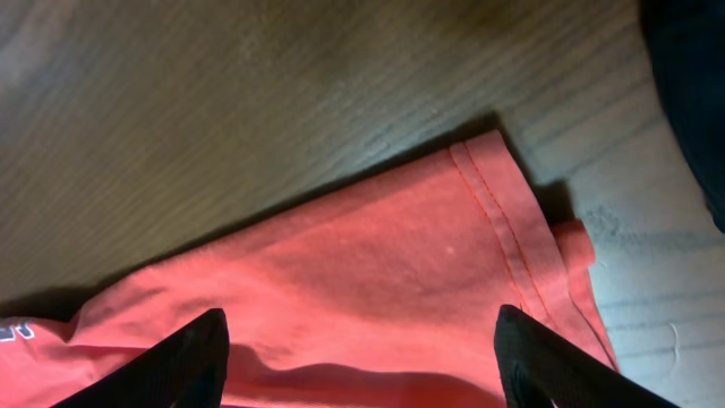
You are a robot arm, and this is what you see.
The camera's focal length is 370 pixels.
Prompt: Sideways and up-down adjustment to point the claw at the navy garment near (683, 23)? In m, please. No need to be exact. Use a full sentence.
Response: You point straight at the navy garment near (683, 23) after moving 0.09 m to the right and 0.07 m up.

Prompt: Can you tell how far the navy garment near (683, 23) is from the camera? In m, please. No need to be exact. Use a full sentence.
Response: The estimated depth of the navy garment near (683, 23) from the camera is 0.10 m.

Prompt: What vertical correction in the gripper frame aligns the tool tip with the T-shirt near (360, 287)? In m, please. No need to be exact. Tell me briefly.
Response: The gripper should go 0.04 m down.

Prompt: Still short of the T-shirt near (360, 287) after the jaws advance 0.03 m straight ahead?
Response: yes

